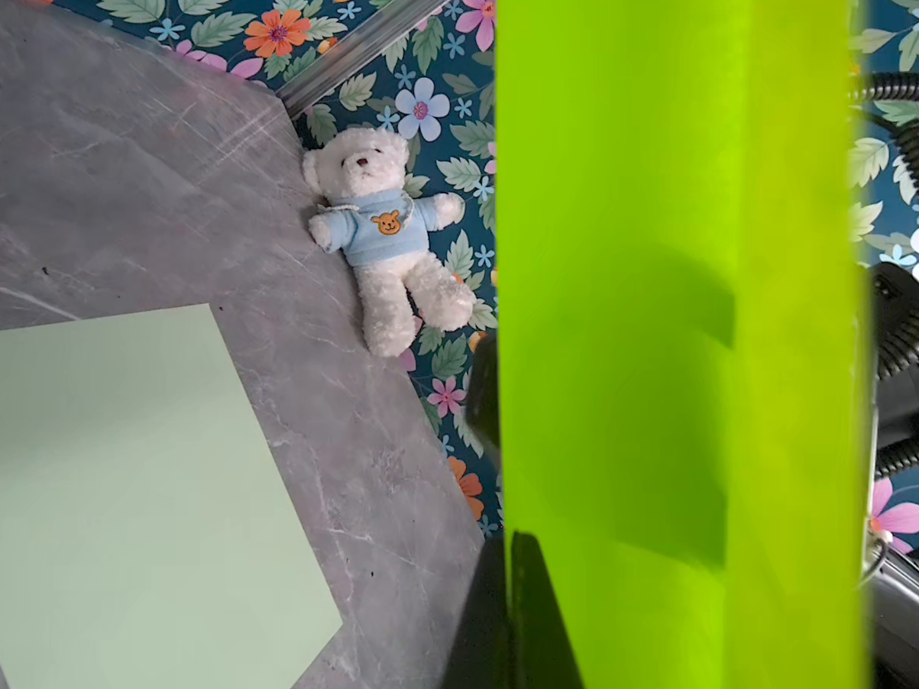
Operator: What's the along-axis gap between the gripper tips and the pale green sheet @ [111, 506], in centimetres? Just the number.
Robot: 17.9
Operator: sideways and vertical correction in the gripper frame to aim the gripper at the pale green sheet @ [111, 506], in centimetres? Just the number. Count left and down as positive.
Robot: (27.5, 20.3)
